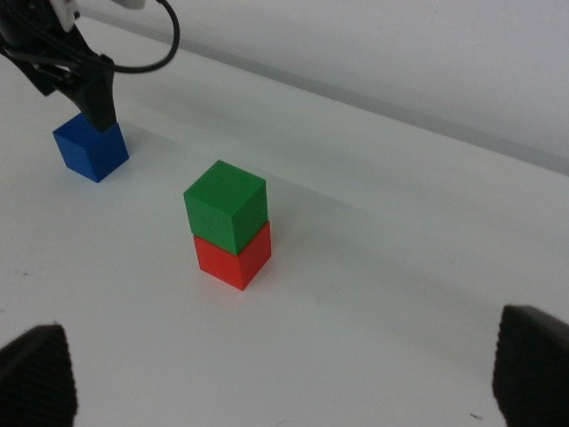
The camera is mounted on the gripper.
1. how far is the hand from the red cube at (233, 259) at the finger tips
[mm]
360 mm
2. How far from the tips of my gripper is the green cube at (225, 204)? [mm]
328 mm
